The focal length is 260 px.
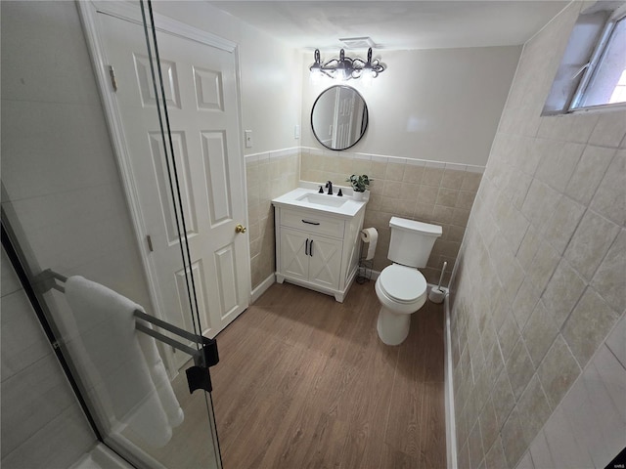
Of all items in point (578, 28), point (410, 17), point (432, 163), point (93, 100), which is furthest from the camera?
point (432, 163)

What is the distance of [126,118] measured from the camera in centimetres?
94

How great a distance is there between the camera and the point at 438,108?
78.5 inches

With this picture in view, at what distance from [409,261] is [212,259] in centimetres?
158

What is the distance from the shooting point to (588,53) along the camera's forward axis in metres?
1.06

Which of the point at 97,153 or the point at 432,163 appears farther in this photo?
the point at 432,163

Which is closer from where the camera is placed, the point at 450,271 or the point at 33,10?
the point at 33,10

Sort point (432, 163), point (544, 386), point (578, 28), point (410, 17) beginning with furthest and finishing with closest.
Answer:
point (432, 163) → point (410, 17) → point (578, 28) → point (544, 386)

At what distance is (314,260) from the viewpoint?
7.44ft

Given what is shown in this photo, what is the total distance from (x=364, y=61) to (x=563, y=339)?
7.11 ft

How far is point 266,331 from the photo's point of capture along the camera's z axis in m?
1.96

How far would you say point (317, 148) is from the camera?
8.02 feet

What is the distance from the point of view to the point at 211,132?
1.47 m

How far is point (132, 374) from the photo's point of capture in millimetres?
883

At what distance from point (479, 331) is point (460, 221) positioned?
1178mm

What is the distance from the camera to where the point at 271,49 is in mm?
1806

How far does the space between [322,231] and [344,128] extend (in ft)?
3.14

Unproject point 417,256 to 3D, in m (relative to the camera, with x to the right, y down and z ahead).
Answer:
(0.88, 0.19, 2.18)

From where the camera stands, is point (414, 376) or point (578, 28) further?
point (414, 376)

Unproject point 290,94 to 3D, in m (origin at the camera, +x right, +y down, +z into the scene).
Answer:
(-0.19, -1.17, 2.15)

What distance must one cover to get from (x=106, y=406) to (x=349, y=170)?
7.23ft

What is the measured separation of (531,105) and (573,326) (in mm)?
1235

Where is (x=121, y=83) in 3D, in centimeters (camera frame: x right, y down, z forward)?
(-68, -54, 92)
